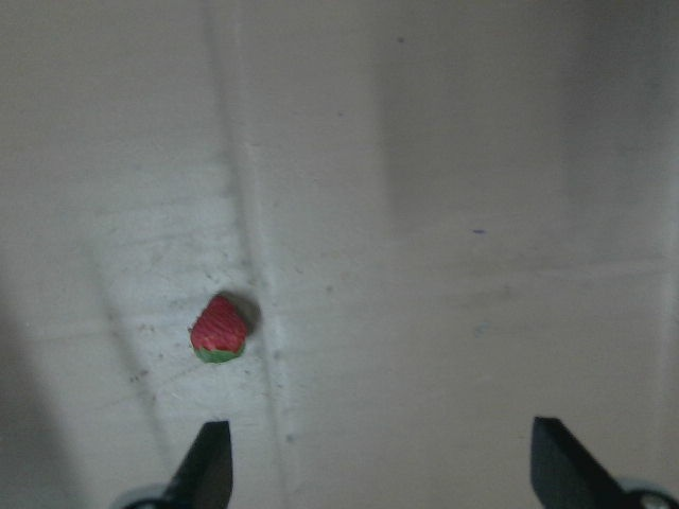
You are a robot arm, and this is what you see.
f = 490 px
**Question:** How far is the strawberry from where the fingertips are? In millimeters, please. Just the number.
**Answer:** 144

